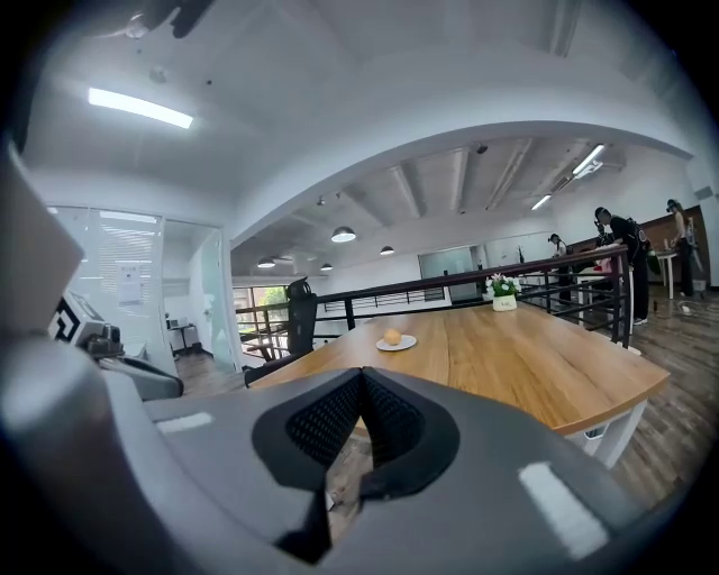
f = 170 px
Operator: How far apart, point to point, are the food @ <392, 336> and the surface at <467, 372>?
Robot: 1.0 ft.
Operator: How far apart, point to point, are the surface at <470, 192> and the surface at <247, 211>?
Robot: 18.0 ft.
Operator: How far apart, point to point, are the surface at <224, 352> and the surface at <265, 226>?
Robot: 7.2 ft.
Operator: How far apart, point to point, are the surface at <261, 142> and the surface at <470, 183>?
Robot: 15.7 ft.
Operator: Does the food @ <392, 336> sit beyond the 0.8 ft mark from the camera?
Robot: Yes.
